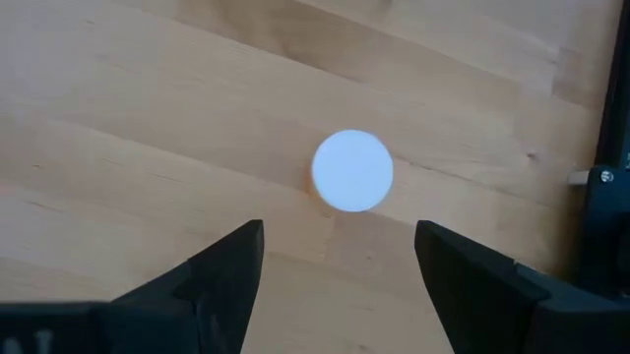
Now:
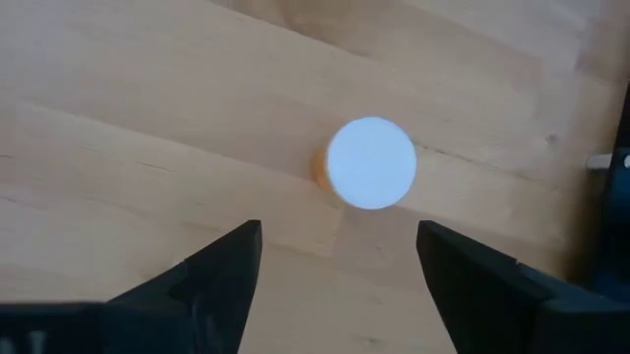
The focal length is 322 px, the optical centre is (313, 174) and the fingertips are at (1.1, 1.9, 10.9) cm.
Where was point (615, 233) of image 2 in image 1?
[596, 245]
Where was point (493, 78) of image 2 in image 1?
[473, 101]
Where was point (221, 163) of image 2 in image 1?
[222, 175]
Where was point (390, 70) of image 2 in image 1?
[376, 92]
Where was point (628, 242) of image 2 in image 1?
[609, 254]
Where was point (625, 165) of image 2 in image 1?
[602, 180]
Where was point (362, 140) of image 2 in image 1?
[343, 150]
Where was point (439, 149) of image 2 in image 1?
[425, 166]
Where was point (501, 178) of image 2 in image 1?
[484, 193]
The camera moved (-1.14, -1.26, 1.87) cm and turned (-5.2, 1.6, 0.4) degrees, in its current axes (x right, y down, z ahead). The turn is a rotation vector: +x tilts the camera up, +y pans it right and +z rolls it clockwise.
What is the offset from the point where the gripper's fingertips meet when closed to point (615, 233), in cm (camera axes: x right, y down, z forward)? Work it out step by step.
Match in image 1: (596, 245)
Lens distortion: small
Without the rotation = (596, 245) rotated by (5.2, -1.6, -0.4) degrees = (577, 212)
Parallax in x = 577 - 615 = -38 px
Pixels from centre = 577 - 313 = 264 px
Depth = (focal length × move right - pixels from centre × move ahead) / parallax = (322 × (-1.14) - 264 × 1.87) / (-38) = (-367.08 - 493.68) / (-38) = -860.76 / (-38) = 22.7 cm
Right of the camera ≈ 21.6 cm
Down from the camera ≈ 4.2 cm
Offset = (right, down, depth) - fingertips = (21.6, 4.2, 22.7) - (1.1, 1.9, 10.9) = (20.5, 2.3, 11.8) cm
Between the fingers? no
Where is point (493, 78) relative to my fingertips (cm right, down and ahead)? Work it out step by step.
Match in image 1: (473, 101)
Lens distortion: small
Without the rotation = (473, 101) rotated by (5.2, -1.6, -0.4) degrees = (465, 70)
Parallax in x = 465 - 493 = -28 px
Pixels from centre = 465 - 313 = 152 px
Depth = (focal length × move right - pixels from centre × move ahead) / parallax = (322 × (-1.14) - 152 × 1.87) / (-28) = (-367.08 - 284.24) / (-28) = -651.32 / (-28) = 23.3 cm
Right of the camera ≈ 13.3 cm
Down from the camera ≈ -7.1 cm
Offset = (right, down, depth) - fingertips = (13.3, -7.1, 23.3) - (1.1, 1.9, 10.9) = (12.2, -9.0, 12.4) cm
Between the fingers? no
